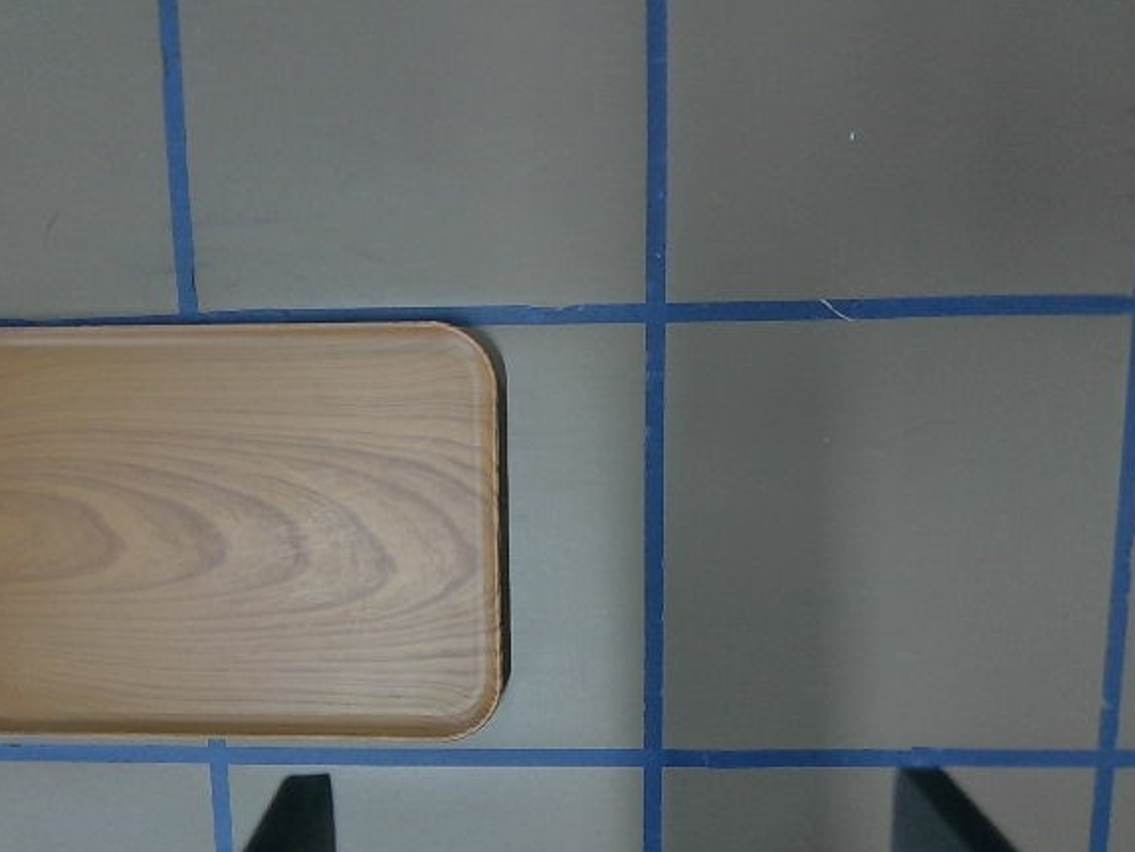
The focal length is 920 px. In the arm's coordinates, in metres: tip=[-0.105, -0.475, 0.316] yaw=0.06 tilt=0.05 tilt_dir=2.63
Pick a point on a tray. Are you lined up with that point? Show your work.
Tray: at (203, 530)
Where the gripper would land: (590, 520)
Error right in the picture ≈ -0.208 m
Error up in the picture ≈ -0.003 m
Picture right, in the arm's axes = (cos(yaw), sin(yaw)) = (cos(0.06), sin(0.06)) = (0.998, 0.060)
Picture up, in the arm's axes = (-sin(yaw), cos(yaw)) = (-0.060, 0.998)
Move = error right × picture right + error up × picture up = -0.208 × (0.998, 0.060) + (-0.003) × (-0.060, 0.998) = (-0.207, -0.015) m
Target = tip + move = (-0.105, -0.475) + (-0.207, -0.015) = (-0.312, -0.490) m
Length of the move = √((-0.207)² + (-0.015)²) = 0.208 m
Lined up (within 0.02 m)? 0.208 ≥ 0.02, so no
